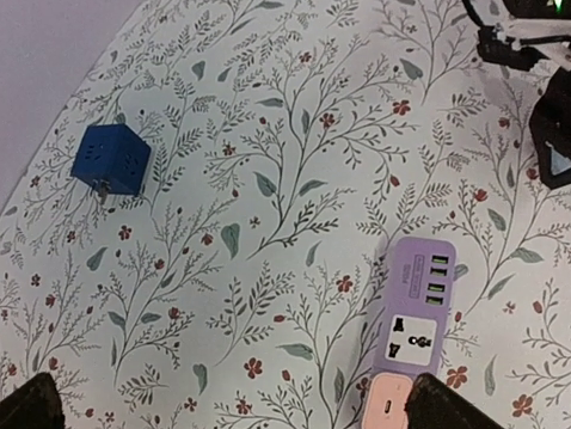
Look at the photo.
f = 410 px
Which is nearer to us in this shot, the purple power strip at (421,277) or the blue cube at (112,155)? the purple power strip
